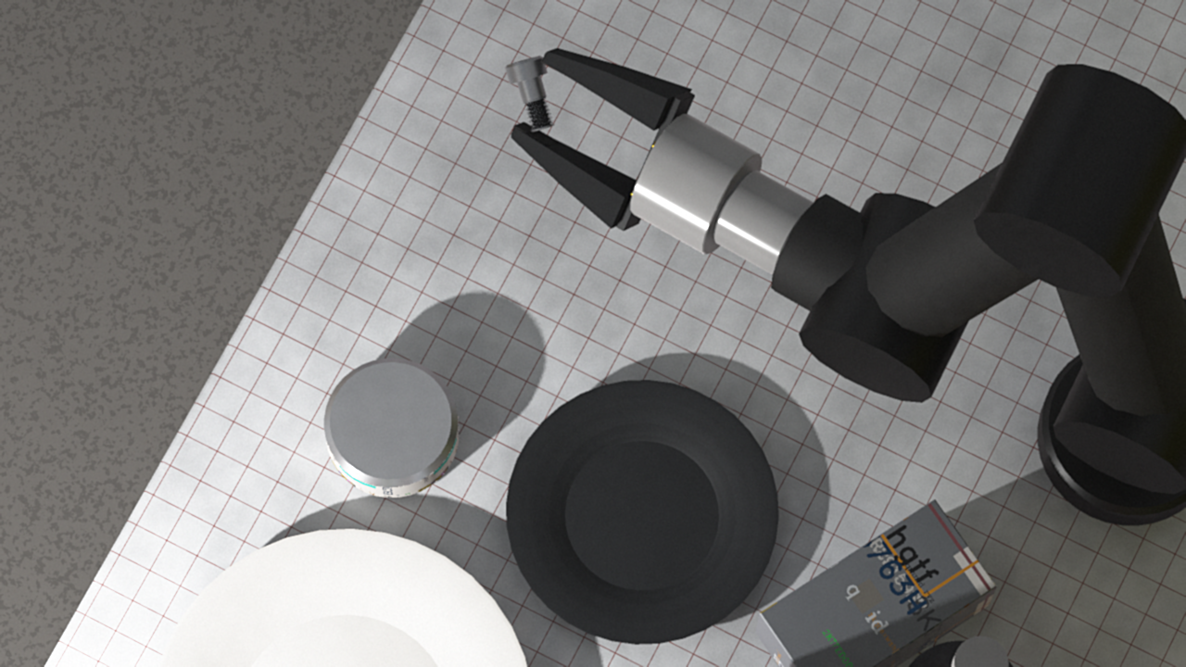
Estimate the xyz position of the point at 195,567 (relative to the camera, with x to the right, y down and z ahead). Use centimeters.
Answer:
(-25.2, 14.8, 249.2)

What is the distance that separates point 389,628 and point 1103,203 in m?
0.61

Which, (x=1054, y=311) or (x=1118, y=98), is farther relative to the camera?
(x=1054, y=311)

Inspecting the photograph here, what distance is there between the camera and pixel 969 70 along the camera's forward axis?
2.59m

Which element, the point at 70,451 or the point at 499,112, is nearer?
the point at 499,112

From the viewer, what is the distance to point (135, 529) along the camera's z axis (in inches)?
98.38

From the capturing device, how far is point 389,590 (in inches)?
97.52

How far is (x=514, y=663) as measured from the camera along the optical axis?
245.1 cm

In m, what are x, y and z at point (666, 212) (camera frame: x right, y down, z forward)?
(0.045, -0.074, 2.400)

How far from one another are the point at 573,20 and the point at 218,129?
0.78m

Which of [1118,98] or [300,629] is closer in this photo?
[1118,98]

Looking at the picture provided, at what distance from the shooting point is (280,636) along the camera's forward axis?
247.5cm

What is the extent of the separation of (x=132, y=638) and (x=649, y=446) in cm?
35.0

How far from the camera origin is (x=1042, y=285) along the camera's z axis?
2548mm

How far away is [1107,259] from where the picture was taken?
210.3 cm

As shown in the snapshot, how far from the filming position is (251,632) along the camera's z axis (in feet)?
8.11

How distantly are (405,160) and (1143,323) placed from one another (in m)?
0.56
